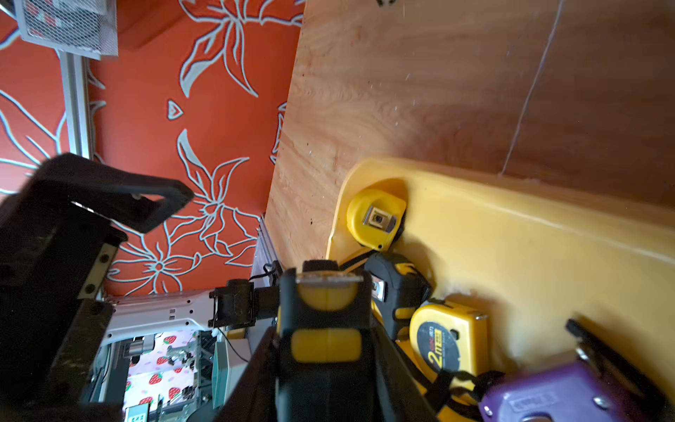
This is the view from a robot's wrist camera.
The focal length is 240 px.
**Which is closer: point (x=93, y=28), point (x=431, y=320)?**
point (x=431, y=320)

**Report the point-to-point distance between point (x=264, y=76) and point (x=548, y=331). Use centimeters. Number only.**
68.7

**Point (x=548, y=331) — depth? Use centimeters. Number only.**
14.8

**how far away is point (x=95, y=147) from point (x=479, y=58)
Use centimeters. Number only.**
73.9

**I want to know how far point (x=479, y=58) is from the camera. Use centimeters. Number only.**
19.8

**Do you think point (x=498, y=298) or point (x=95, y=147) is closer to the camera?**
point (x=498, y=298)

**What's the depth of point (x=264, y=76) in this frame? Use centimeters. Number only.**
62.1

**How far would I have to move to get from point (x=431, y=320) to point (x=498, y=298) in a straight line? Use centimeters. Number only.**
5.0

